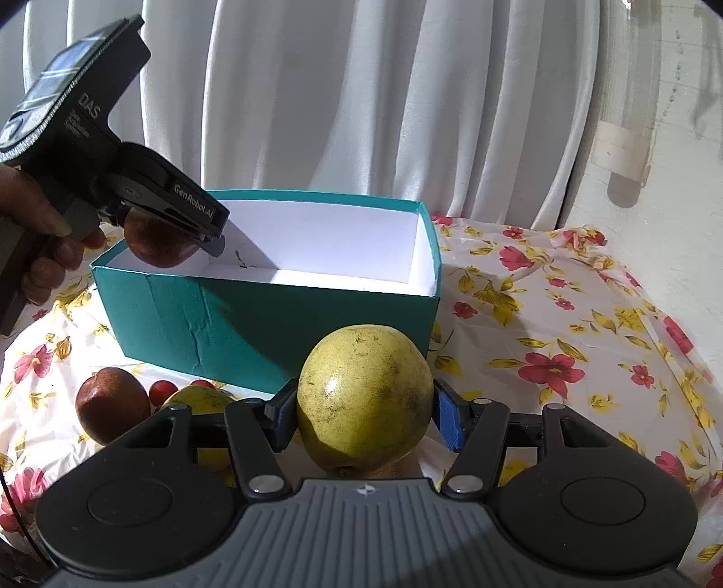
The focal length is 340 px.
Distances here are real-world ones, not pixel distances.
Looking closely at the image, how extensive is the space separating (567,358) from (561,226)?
45.2 cm

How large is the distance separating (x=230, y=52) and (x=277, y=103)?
0.407 ft

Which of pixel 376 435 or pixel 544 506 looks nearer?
pixel 544 506

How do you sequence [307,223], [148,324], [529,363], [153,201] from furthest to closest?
[307,223] > [529,363] > [148,324] > [153,201]

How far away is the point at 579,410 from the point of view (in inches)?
10.23

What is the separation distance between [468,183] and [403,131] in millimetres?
156

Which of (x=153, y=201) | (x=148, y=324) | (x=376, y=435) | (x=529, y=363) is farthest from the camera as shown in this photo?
(x=529, y=363)

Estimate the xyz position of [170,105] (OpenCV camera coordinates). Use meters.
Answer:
(-0.329, -0.335, 0.422)

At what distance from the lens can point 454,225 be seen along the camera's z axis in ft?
1.97

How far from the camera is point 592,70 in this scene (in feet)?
1.34

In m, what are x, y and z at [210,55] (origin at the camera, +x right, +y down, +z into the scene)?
(-0.240, -0.387, 0.375)

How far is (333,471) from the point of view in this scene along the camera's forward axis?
10.8cm

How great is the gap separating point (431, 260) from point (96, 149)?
0.25 m

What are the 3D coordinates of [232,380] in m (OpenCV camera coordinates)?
(-0.110, 0.063, 0.259)

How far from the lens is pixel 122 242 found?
0.25 metres

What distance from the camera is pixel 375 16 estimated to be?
0.39 metres

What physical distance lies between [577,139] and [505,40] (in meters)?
0.24

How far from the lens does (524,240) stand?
0.57 meters

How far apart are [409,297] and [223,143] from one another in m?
0.47

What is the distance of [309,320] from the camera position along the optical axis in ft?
0.70

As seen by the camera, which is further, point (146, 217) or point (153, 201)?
point (146, 217)

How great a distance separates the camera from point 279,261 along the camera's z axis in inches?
16.73

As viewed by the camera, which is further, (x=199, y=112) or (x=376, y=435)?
(x=199, y=112)
